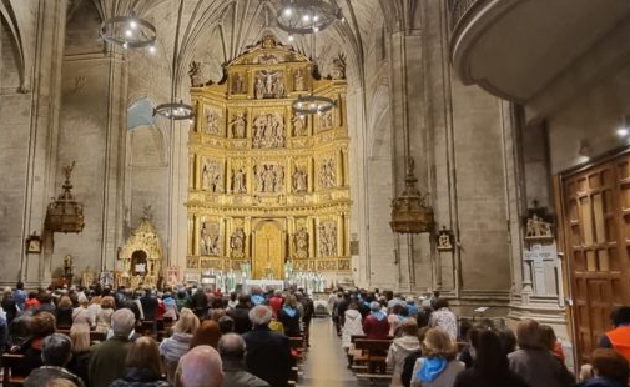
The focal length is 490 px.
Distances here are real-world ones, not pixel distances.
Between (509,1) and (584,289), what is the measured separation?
4.10m

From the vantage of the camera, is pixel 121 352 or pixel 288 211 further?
pixel 288 211

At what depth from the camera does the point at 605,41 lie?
7.24 m

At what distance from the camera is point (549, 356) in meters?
3.72

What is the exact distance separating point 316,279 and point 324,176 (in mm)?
6268

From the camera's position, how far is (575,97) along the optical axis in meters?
8.11

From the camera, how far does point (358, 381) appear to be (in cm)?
796

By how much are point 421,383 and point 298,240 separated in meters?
23.9

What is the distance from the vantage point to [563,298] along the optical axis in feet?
26.6

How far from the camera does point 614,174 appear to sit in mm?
7301

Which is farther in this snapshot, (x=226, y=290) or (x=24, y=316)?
(x=226, y=290)

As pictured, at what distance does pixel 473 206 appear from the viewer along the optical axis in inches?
449

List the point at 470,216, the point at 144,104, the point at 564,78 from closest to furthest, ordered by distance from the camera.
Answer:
the point at 564,78
the point at 470,216
the point at 144,104

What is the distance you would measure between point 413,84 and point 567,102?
904cm

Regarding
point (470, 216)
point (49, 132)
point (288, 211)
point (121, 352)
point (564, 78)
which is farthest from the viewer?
point (288, 211)

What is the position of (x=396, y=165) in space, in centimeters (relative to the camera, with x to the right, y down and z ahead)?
(239, -75, 1708)

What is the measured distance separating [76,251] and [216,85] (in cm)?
1526

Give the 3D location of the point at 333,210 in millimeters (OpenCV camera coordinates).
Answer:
(720, 1078, 27032)

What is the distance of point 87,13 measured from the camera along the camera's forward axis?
1905 cm

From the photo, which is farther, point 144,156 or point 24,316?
point 144,156

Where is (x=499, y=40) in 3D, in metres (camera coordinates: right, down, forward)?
(2.19, -1.83, 7.17)

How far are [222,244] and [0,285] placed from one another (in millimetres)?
15028

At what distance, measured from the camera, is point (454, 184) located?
1189cm
